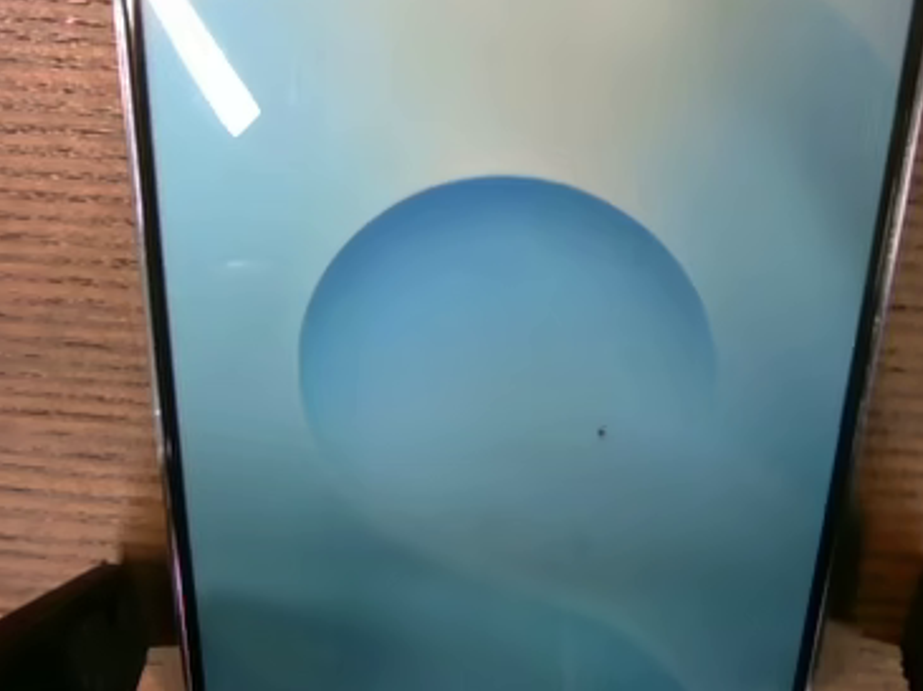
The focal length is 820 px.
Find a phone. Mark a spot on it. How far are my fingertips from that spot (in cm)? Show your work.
Where the fingertips would meet: pixel (524, 609), depth: about 9.5 cm
Phone: pixel (522, 89), depth: about 7.8 cm
Ahead = object depth - fingertip depth = 7.8 - 9.5 = -1.7 cm
Right of the fingertips: about 0.0 cm
Down from the fingertips: about -5.5 cm
Straight-line distance = sqrt(ahead^2 + right^2 + down^2) = sqrt((-1.7)^2 + 0.0^2 + (-5.5)^2) = 5.8 cm
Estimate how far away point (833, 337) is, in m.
0.086
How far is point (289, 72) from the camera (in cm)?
7.7
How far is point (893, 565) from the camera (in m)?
0.097
